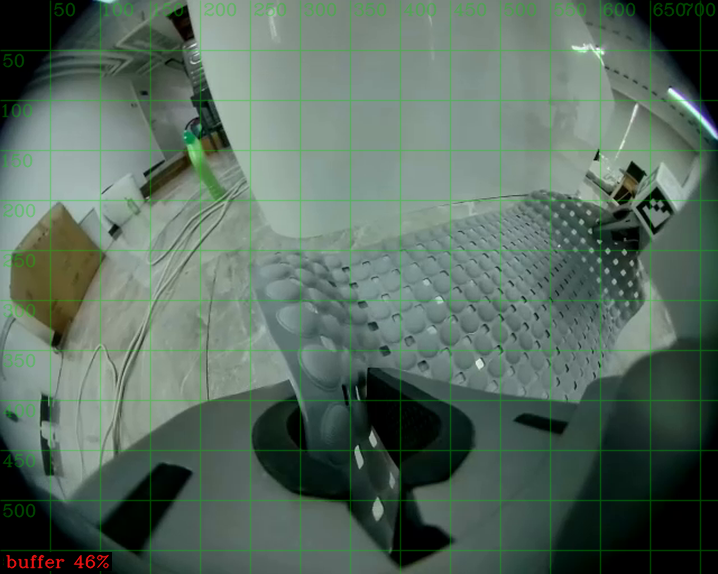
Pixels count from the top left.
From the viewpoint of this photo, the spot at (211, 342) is 6.5 in away.
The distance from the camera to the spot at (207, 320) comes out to 7.2 in.
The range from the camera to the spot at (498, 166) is 9.8 in.
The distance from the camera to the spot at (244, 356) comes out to 6.2 in.
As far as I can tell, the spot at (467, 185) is 10.6 in from the camera.
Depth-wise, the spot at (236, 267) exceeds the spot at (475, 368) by 3.7 in.
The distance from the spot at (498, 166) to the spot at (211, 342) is 22.7 in.
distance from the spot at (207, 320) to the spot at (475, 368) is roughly 12.9 in
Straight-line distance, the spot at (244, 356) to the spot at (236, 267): 5.8 in.
